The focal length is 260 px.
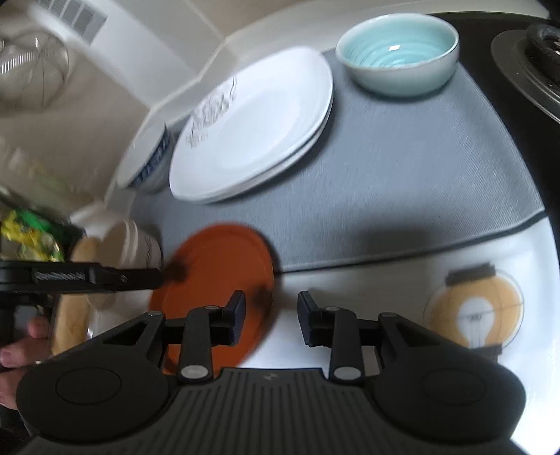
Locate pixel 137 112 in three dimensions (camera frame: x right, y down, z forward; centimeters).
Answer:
(-26.9, -23.8, 42.9)

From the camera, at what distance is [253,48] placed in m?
0.427

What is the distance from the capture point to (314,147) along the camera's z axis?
0.740 feet

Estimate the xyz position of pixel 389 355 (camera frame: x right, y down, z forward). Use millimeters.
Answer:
(35, 37, 67)

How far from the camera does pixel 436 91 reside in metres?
0.176

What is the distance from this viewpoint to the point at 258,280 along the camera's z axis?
188 mm

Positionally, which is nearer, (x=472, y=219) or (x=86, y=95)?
(x=472, y=219)

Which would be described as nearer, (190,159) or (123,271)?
(123,271)

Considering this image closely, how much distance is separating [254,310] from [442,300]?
4.98 inches

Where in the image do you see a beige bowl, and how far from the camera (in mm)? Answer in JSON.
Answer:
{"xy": [133, 242], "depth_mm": 265}

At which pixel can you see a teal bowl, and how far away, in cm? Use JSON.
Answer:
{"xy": [399, 53], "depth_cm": 20.4}

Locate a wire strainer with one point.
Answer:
[31,70]

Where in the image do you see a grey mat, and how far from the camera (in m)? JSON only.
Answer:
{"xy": [402, 181], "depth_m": 0.167}

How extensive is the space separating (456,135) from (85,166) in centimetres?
49.9

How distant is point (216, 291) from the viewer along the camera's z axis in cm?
19.9

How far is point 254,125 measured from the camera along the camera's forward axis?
0.279 meters

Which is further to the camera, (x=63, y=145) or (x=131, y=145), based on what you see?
(x=131, y=145)

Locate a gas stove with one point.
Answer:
(531, 53)

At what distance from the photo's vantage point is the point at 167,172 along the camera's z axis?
1.145 feet

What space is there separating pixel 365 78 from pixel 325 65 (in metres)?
0.050

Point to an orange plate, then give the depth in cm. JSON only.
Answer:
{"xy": [217, 279], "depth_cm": 20.3}

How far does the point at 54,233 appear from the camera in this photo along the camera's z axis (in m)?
0.493

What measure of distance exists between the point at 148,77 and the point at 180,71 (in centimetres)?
7.0
